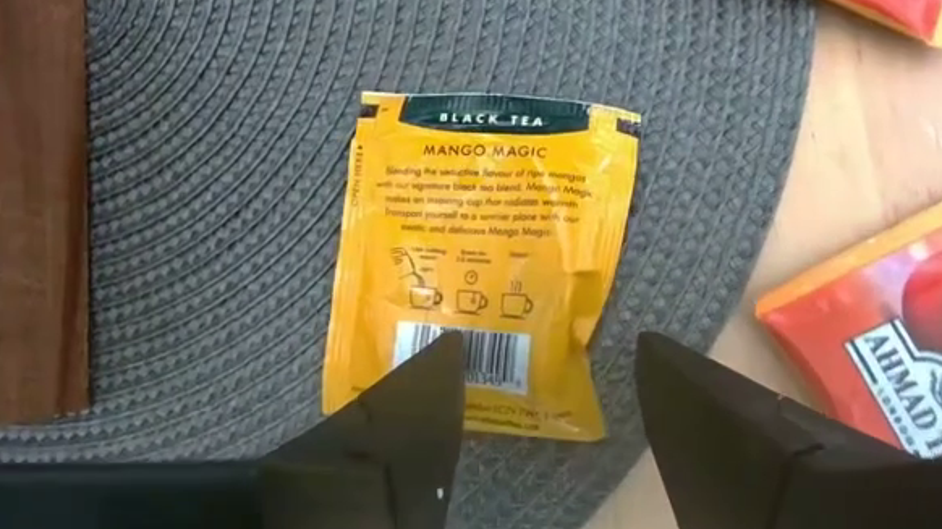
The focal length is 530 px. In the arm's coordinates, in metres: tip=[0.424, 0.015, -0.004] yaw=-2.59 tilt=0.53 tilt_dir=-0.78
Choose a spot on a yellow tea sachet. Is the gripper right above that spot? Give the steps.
Yellow tea sachet: pixel (491, 183)
Going straight down, the gripper lands at: (556, 354)
Gap right in the image ≈ -0.013 m
Gap up in the image ≈ 0.036 m
Image right, in the arm's axes = (cos(yaw), sin(yaw)) = (cos(-2.59), sin(-2.59)) = (-0.852, -0.524)
Image up, in the arm's axes = (-sin(yaw), cos(yaw)) = (0.524, -0.852)
Move = gap right * image right + gap up * image up = -0.013 * (-0.852, -0.524) + 0.036 * (0.524, -0.852) = (0.030, -0.024) m
New position = tip + move = (0.424, 0.015) + (0.030, -0.024) = (0.454, -0.009) m
Distance to move = sqrt(0.030^2 + (-0.024)^2) = 0.038 m
Lined up (within 0.02 m)? 0.038 >= 0.02, so no
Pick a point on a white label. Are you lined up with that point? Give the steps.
White label: pixel (926, 392)
Going straight down, the gripper lands at: (556, 354)
Gap right in the image ≈ 0.071 m
Gap up in the image ≈ -0.006 m
Image right, in the arm's axes = (cos(yaw), sin(yaw)) = (cos(-2.59), sin(-2.59)) = (-0.852, -0.524)
Image up, in the arm's axes = (-sin(yaw), cos(yaw)) = (0.524, -0.852)
Move = gap right * image right + gap up * image up = 0.071 * (-0.852, -0.524) + (-0.006) * (0.524, -0.852) = (-0.064, -0.032) m
New position = tip + move = (0.424, 0.015) + (-0.064, -0.032) = (0.360, -0.017) m
Distance to move = sqrt((-0.064)^2 + (-0.032)^2) = 0.072 m
Lined up (within 0.02 m)? 0.072 >= 0.02, so no
